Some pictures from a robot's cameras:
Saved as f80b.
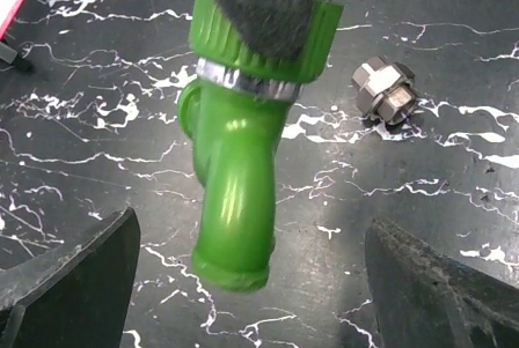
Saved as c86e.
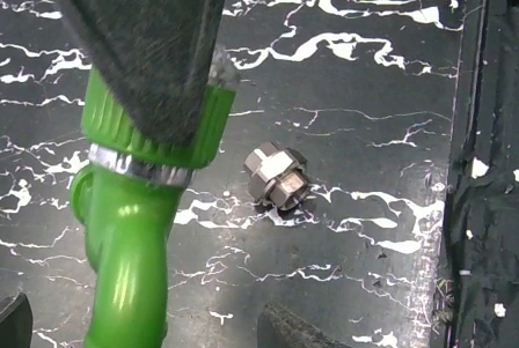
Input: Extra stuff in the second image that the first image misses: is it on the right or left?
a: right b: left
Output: a
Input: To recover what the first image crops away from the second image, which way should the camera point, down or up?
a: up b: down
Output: a
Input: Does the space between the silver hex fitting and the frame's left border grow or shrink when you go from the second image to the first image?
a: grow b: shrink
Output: a
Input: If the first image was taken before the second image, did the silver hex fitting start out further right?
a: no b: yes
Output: b
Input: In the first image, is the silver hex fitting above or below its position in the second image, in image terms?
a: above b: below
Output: a
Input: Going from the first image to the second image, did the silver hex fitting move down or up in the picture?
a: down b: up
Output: a
